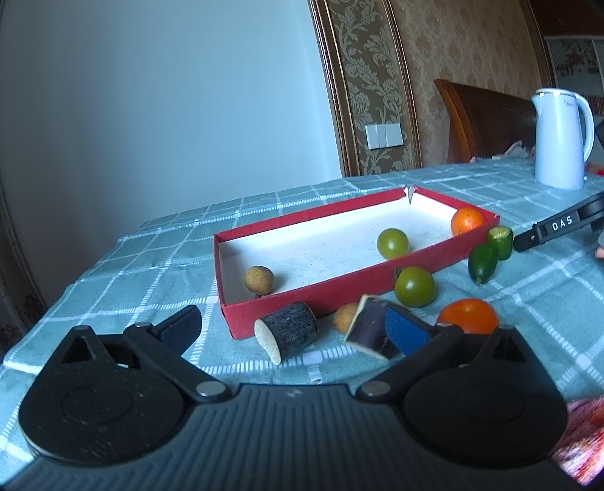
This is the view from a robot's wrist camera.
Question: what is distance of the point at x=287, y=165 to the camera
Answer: 0.931 m.

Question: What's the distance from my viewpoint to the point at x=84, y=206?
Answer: 0.714 m.

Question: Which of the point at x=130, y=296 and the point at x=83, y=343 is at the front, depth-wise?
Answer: The point at x=83, y=343.

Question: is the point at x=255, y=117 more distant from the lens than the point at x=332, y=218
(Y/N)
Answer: Y.

